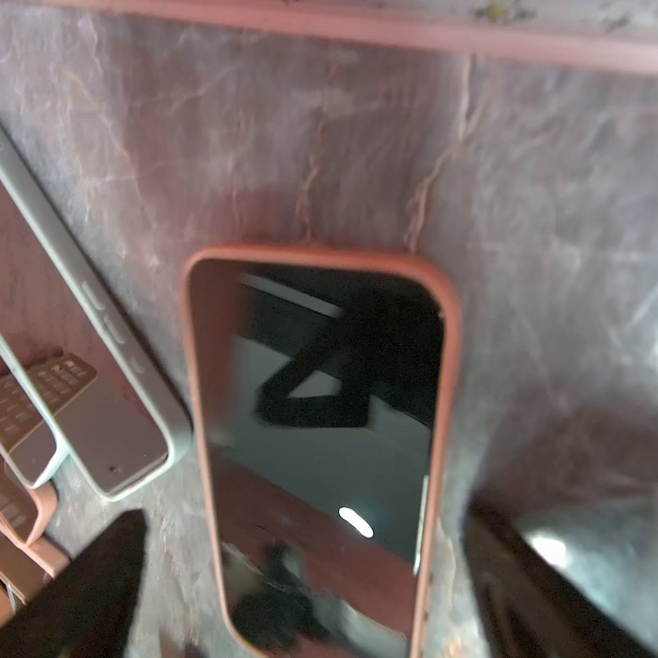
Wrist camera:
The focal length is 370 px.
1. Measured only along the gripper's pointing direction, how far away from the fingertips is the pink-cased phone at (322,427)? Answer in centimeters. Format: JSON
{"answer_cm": 1.7}
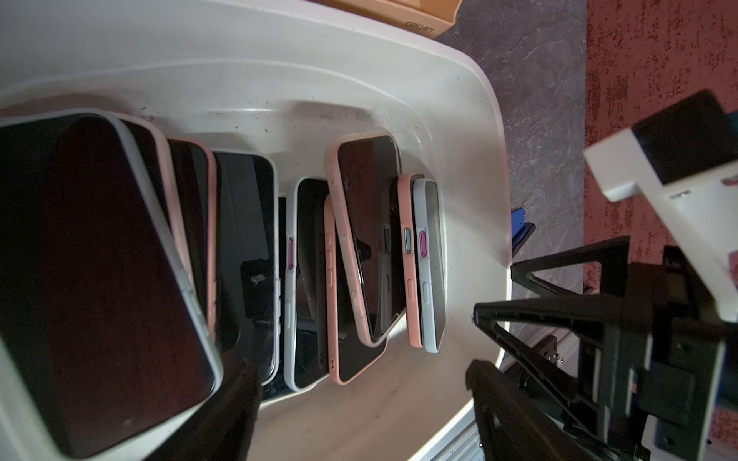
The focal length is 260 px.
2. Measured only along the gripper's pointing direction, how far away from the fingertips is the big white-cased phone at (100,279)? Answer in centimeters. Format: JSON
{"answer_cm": 3.9}
